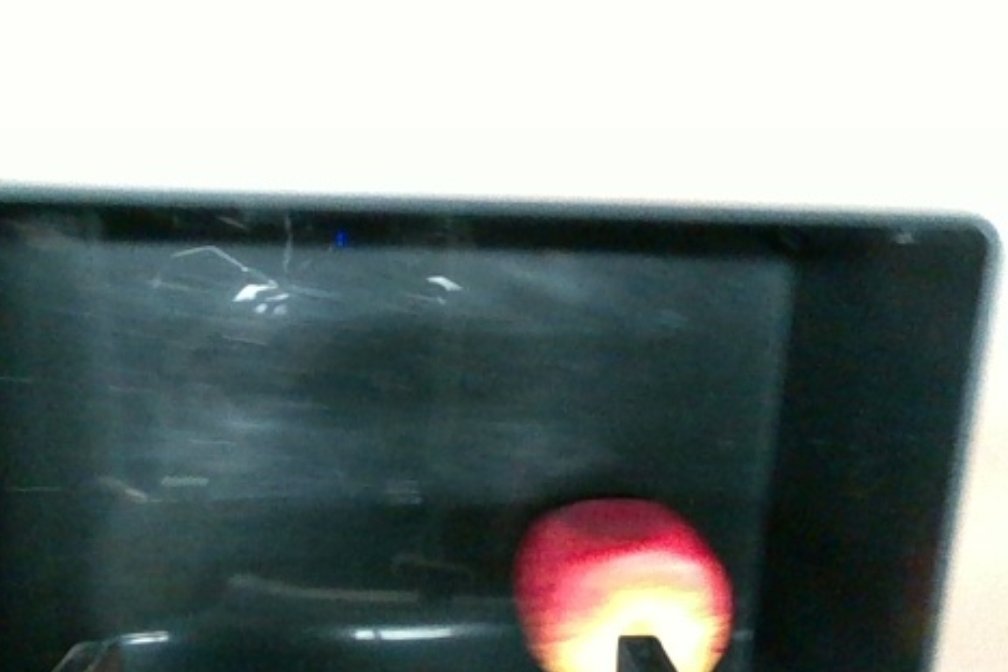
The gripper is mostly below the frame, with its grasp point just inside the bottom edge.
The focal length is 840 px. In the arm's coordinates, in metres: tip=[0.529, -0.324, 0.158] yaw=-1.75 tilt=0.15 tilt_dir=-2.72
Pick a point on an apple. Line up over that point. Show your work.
Apple: pixel (625, 599)
Going straight down, the gripper lands at: (363, 411)
Gap right in the picture ≈ 0.088 m
Gap up in the picture ≈ -0.054 m
Picture right, in the arm's axes = (cos(yaw), sin(yaw)) = (cos(-1.75), sin(-1.75)) = (-0.178, -0.984)
Picture up, in the arm's axes = (-sin(yaw), cos(yaw)) = (0.984, -0.178)
Move = gap right × picture right + gap up × picture up = 0.088 × (-0.178, -0.984) + (-0.054) × (0.984, -0.178) = (-0.069, -0.077) m
Goal = tip + move = (0.529, -0.324) + (-0.069, -0.077) = (0.460, -0.401) m
Distance to move = √((-0.069)² + (-0.077)²) = 0.103 m
Lined up to begin with (within 0.02 m)? 0.103 ≥ 0.02, so no
